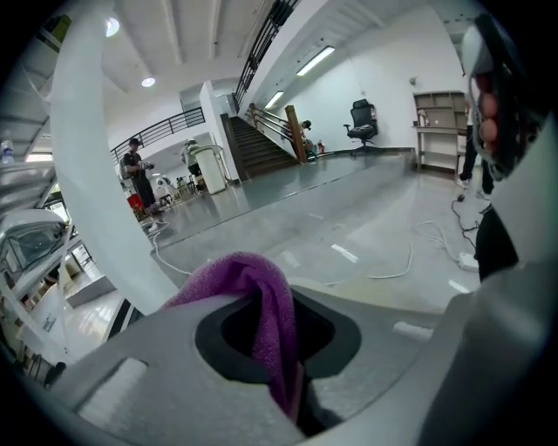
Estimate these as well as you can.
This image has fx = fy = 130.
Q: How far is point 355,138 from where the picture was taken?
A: 7.8 feet
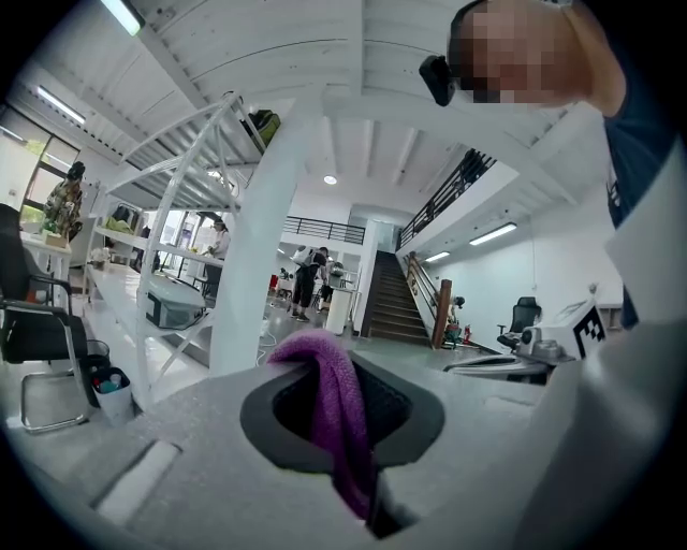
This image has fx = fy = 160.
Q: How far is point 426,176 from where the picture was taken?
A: 18.2 feet
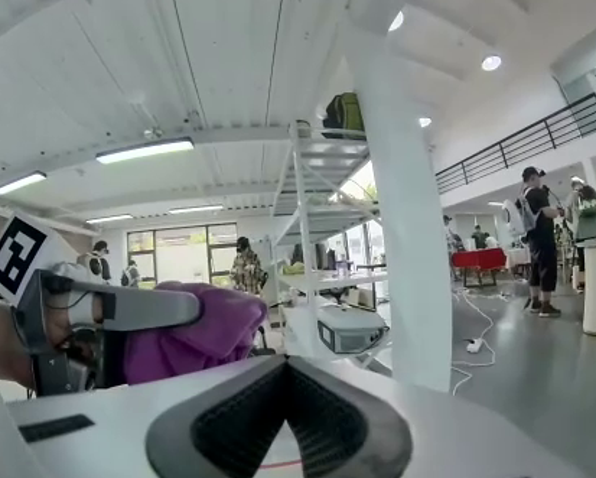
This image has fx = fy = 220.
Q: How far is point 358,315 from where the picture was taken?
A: 3.8 feet
